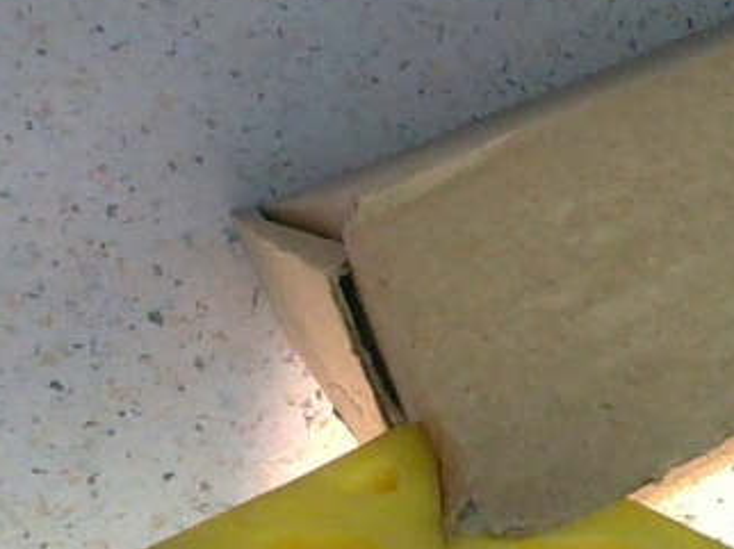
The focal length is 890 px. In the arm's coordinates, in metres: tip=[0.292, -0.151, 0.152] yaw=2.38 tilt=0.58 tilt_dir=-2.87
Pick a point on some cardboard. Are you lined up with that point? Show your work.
Cardboard: pixel (607, 285)
Spot straight below the gripper: (275, 310)
Error right in the image: about 0.017 m
Error up in the image: about 0.022 m
Image right, in the arm's axes = (cos(yaw), sin(yaw)) = (cos(2.38), sin(2.38)) = (-0.724, 0.690)
Image up, in the arm's axes = (-sin(yaw), cos(yaw)) = (-0.690, -0.724)
Move = error right * image right + error up * image up = 0.017 * (-0.724, 0.690) + 0.022 * (-0.690, -0.724) = (-0.027, -0.004) m
Target = tip + move = (0.292, -0.151) + (-0.027, -0.004) = (0.265, -0.155) m
Length of the move = sqrt((-0.027)^2 + (-0.004)^2) = 0.027 m
Lined up (within 0.02 m)? 0.027 >= 0.02, so no
